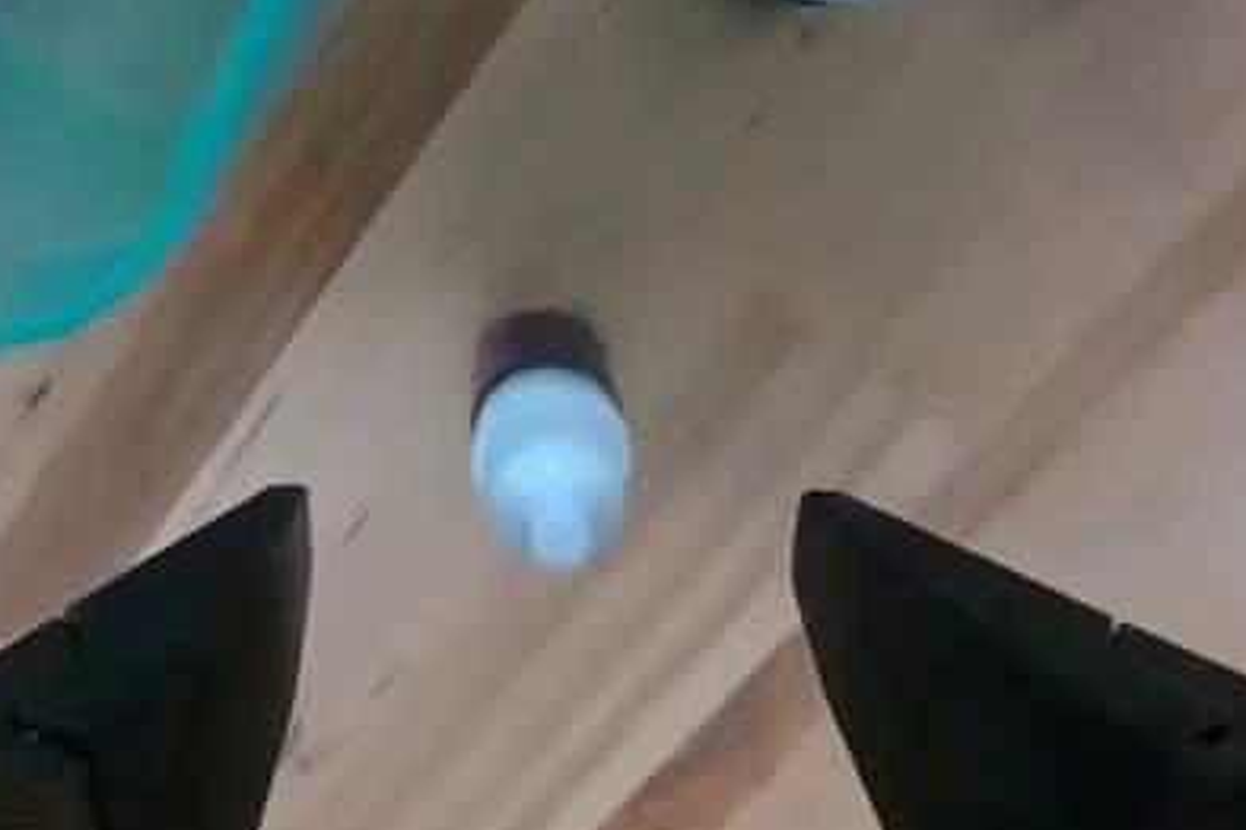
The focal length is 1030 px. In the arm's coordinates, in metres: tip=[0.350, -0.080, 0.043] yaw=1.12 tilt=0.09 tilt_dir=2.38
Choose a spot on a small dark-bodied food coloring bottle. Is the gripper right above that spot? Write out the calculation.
Small dark-bodied food coloring bottle: at (548, 430)
Going straight down, the gripper lands at: (574, 544)
Error right in the image ≈ -0.003 m
Error up in the image ≈ 0.013 m
Image right, in the arm's axes = (cos(yaw), sin(yaw)) = (cos(1.12), sin(1.12)) = (0.436, 0.900)
Image up, in the arm's axes = (-sin(yaw), cos(yaw)) = (-0.900, 0.436)
Move = error right * image right + error up * image up = -0.003 * (0.436, 0.900) + 0.013 * (-0.900, 0.436) = (-0.013, 0.003) m
New position = tip + move = (0.350, -0.080) + (-0.013, 0.003) = (0.337, -0.077) m
Distance to move = sqrt((-0.013)^2 + 0.003^2) = 0.013 m
Lined up (within 0.02 m)? 0.013 < 0.02, so yes
